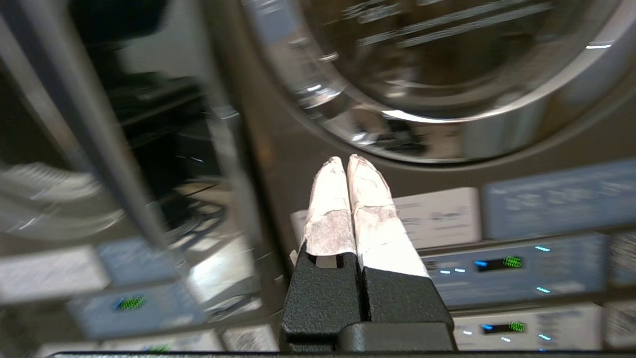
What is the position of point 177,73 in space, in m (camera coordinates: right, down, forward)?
(-0.218, -0.162, 0.492)

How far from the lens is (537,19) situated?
410mm

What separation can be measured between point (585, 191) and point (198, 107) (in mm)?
597

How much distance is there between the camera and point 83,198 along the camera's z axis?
0.608 metres

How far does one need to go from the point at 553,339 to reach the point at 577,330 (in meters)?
0.041

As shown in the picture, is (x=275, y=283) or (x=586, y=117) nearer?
(x=586, y=117)

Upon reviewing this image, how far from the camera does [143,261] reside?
61.0 centimetres

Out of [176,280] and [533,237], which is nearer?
[533,237]

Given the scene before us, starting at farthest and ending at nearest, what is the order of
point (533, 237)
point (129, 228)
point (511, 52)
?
point (129, 228), point (533, 237), point (511, 52)

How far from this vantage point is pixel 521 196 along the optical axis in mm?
479

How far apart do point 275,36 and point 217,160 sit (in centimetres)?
22.3

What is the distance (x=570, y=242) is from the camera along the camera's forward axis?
0.500 metres

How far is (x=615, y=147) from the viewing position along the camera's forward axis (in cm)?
44.5

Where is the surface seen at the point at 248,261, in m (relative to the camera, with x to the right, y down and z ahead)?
(-0.135, 0.155, 0.614)

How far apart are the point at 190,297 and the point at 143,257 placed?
12.0 cm

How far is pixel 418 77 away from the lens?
440 millimetres

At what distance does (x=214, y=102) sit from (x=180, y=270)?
1.089 feet

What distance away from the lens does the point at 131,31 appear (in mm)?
457

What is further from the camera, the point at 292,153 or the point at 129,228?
the point at 129,228

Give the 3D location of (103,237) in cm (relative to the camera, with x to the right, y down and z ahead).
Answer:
(-40.3, 10.7, 59.5)

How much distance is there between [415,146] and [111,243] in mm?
570

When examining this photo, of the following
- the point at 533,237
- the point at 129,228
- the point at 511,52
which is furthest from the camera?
the point at 129,228

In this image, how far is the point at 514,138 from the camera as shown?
450 mm
